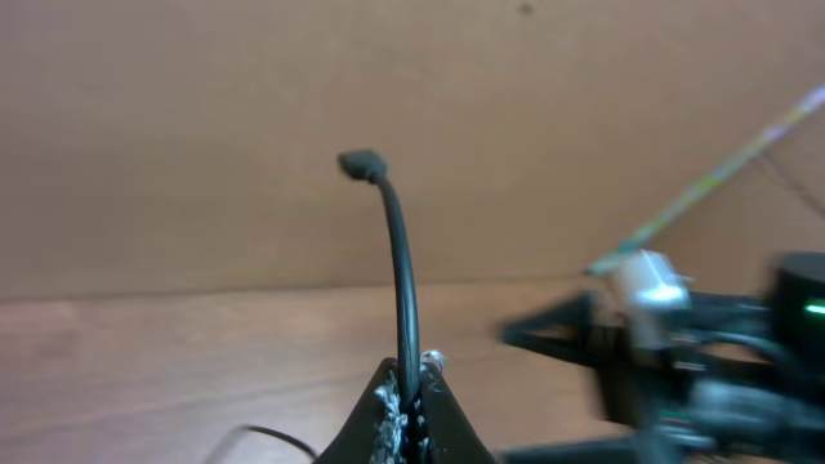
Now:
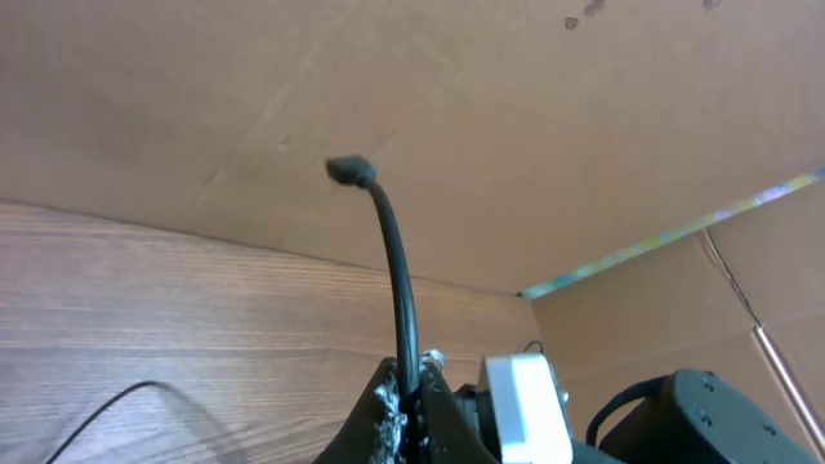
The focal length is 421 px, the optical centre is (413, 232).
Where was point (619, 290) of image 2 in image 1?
[687, 240]
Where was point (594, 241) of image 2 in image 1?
[641, 198]
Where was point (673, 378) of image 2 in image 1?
moved
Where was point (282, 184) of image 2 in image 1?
[326, 225]
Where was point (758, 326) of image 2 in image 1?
out of view
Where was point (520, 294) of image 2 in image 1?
[587, 272]
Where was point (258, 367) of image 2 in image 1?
[347, 391]
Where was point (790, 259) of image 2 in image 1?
out of view
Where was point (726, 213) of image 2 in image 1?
[775, 129]
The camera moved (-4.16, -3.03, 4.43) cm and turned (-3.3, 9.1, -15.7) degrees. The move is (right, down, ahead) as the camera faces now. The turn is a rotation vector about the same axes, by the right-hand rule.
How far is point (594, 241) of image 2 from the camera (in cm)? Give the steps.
In image 1: (641, 198)
Lens distortion: small
With the camera's turn undone = (641, 198) rotated by (3.3, -9.1, 15.7) degrees = (566, 227)
Shift in x = 566 - 594 = -28 px
Pixels from centre = 566 - 413 = 153 px
Depth = (focal length * move right - pixels from centre * move ahead) / shift = (421 * (-4.16) - 153 * 4.43) / (-28) = (-1751.36 - 677.79) / (-28) = -2429.15 / (-28) = 86.8 cm
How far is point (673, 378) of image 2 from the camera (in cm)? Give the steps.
In image 1: it moved, so can't triangulate
Depth ≈ 19.7 cm
